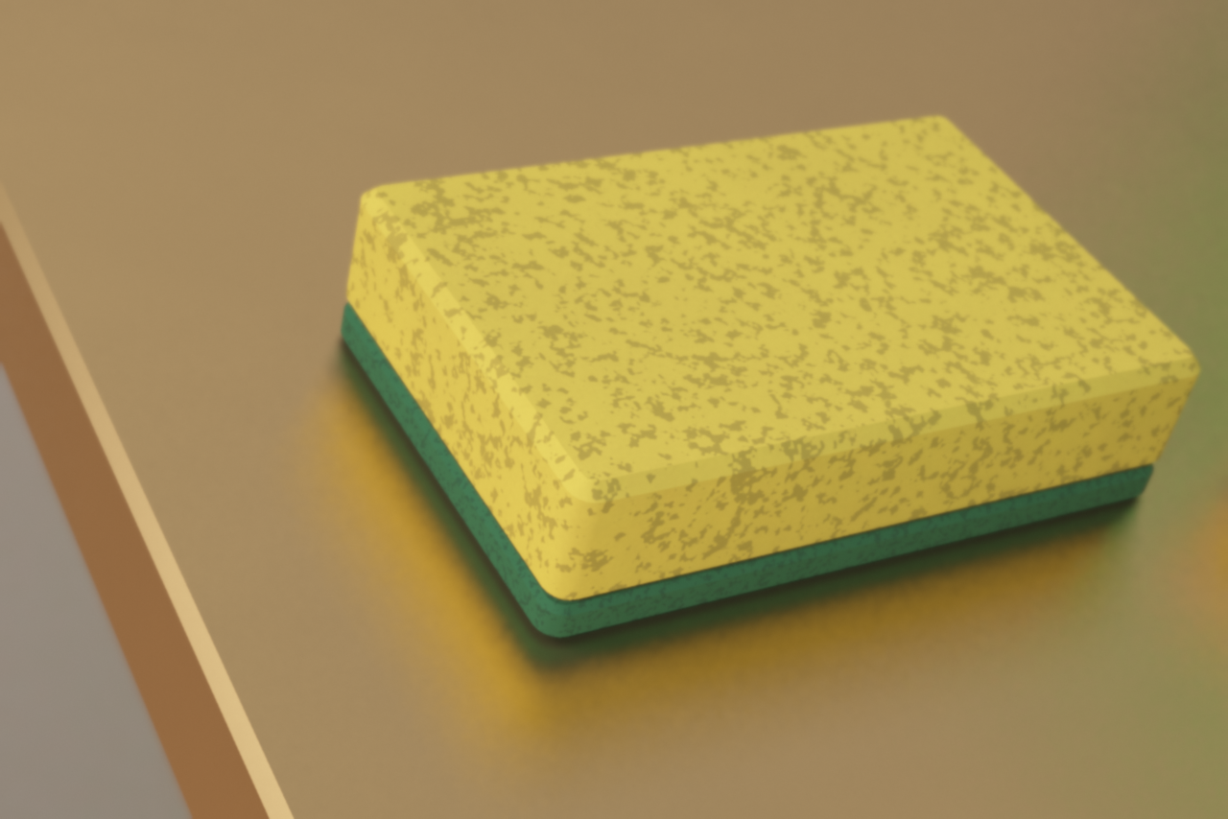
the sponge at (750, 362) z distance from camera	30.7 centimeters
pixel (340, 276) camera range	35.0 centimeters
nearer to lens (pixel (752, 306) / pixel (484, 167))	pixel (752, 306)
